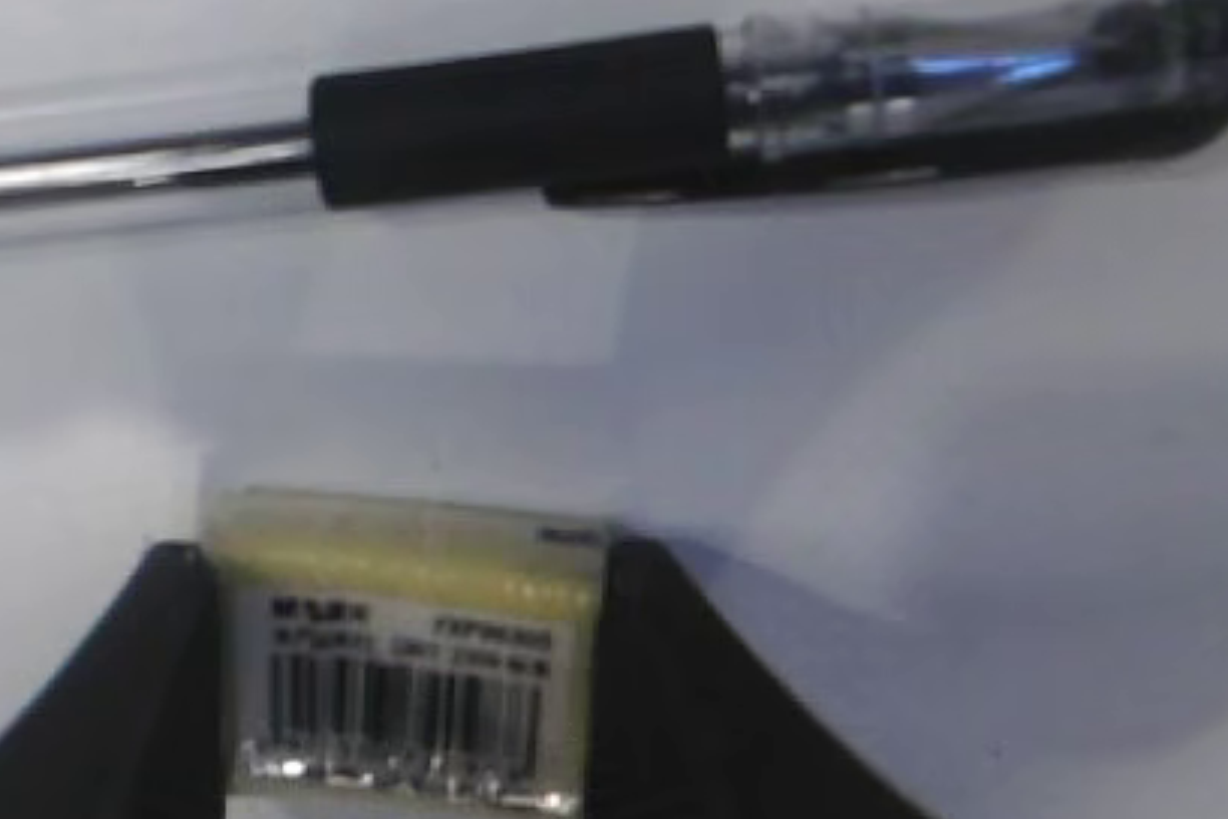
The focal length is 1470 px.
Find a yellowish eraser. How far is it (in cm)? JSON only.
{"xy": [410, 639], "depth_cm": 10.8}
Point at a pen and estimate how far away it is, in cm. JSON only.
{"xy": [1124, 67], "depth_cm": 9.8}
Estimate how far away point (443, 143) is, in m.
0.103
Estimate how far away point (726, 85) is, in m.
0.100
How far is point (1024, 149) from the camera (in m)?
0.101
